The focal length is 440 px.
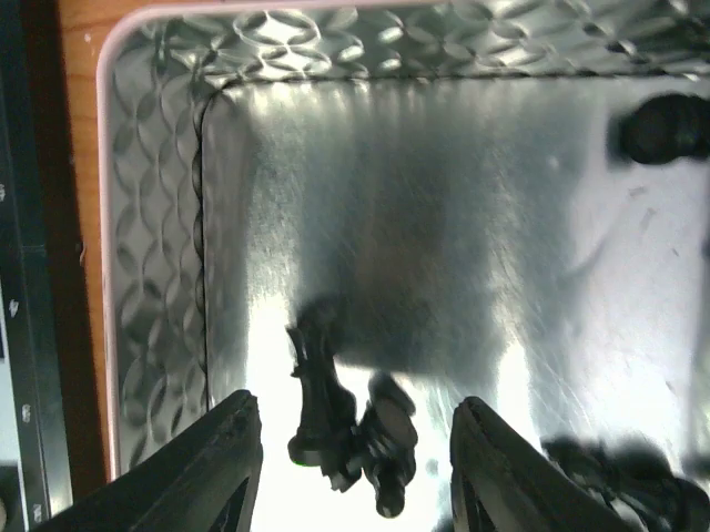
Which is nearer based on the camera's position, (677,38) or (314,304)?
(677,38)

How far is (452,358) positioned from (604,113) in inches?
3.16

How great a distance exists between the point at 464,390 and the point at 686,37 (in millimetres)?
101

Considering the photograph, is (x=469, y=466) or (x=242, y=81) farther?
(x=242, y=81)

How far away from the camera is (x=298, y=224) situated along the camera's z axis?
12.8 cm

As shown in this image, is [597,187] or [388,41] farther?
[597,187]

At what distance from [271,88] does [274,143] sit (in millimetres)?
16

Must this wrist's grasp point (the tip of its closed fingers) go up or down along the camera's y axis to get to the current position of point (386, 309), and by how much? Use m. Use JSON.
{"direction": "up", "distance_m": 0.019}

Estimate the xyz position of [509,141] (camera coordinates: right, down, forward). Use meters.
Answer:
(0.043, -0.034, 0.120)

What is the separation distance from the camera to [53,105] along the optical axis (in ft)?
0.41

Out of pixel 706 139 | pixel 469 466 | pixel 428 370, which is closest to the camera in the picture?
pixel 469 466

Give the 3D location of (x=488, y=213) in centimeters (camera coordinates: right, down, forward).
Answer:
(3.8, -1.4, 12.3)

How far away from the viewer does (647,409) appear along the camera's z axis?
125 mm

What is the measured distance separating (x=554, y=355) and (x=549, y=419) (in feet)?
0.07

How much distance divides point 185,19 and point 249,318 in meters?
0.08

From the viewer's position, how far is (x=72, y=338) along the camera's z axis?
13.2 centimetres

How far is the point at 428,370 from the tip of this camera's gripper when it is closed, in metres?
0.04

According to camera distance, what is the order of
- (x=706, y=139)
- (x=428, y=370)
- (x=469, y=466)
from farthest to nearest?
(x=428, y=370) → (x=706, y=139) → (x=469, y=466)

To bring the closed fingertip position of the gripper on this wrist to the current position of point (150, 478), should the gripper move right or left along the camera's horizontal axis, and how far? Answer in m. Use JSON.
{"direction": "left", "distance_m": 0.028}

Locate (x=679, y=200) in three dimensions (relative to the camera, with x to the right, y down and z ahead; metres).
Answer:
(0.089, -0.018, 0.118)

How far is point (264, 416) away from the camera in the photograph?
13.5 cm

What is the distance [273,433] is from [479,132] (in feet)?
0.36

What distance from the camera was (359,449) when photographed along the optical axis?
0.12 m

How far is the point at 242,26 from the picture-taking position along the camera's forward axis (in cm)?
8.5

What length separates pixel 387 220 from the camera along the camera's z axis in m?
0.12

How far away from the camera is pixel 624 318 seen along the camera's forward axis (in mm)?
123

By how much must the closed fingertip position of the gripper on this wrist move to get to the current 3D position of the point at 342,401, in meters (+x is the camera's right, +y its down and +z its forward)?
(-0.005, 0.007, 0.030)
